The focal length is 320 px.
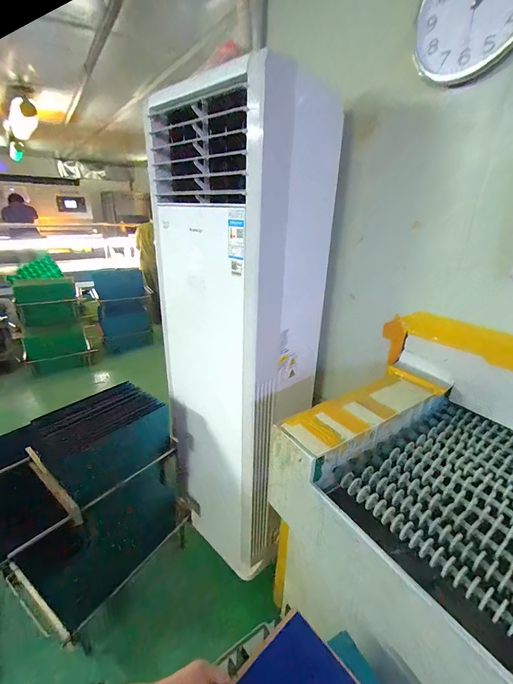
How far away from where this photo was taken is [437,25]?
2.715 ft

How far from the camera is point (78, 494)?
130.9cm

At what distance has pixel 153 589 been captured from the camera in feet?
4.892

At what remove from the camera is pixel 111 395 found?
1379 mm

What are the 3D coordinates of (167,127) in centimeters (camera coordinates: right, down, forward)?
(-30.1, -72.5, 107.0)

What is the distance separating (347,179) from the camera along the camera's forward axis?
3.644 ft

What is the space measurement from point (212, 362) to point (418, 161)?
1093 millimetres

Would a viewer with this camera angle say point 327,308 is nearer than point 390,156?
No

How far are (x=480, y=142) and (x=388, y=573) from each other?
102.1 cm

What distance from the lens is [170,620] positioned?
4.762ft

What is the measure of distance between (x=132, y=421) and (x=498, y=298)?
1.353 m

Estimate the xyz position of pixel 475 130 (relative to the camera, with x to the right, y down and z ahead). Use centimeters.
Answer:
(56.3, -54.3, 81.4)

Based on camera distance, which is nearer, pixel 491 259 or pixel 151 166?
pixel 491 259

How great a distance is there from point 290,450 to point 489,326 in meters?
0.686

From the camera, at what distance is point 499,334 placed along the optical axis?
897 millimetres

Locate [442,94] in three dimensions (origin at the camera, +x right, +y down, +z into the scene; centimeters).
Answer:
(49.4, -65.5, 84.0)

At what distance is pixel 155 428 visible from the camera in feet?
4.454

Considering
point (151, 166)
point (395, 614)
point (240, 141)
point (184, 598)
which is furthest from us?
point (184, 598)

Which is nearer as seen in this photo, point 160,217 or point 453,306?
point 453,306

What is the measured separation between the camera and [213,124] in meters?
0.958

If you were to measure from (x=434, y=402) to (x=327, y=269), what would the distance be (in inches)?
23.91

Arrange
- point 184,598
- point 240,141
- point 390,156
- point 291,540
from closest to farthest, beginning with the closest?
point 291,540
point 240,141
point 390,156
point 184,598

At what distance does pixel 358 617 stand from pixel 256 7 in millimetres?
2086
